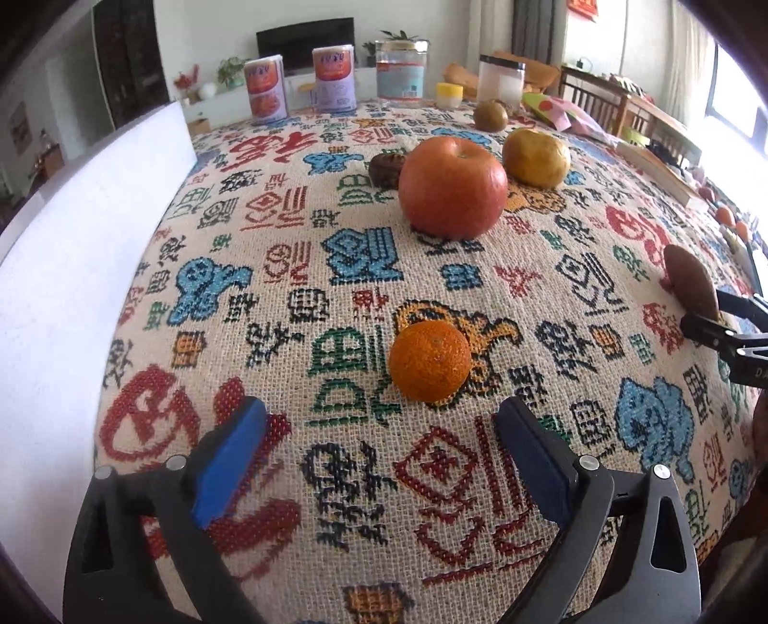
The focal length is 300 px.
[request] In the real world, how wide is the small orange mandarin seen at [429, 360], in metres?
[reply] I'd estimate 0.033 metres.
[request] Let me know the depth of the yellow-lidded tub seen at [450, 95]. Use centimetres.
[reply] I'd say 38.2 centimetres.
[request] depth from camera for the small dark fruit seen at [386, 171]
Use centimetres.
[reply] I'd say 20.7 centimetres.
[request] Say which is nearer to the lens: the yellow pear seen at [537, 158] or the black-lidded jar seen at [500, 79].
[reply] The yellow pear is closer.
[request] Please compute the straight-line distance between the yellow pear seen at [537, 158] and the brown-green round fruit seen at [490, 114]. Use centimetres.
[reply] It's about 16.9 centimetres.
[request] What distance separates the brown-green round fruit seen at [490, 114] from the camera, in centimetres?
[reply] It's 30.3 centimetres away.
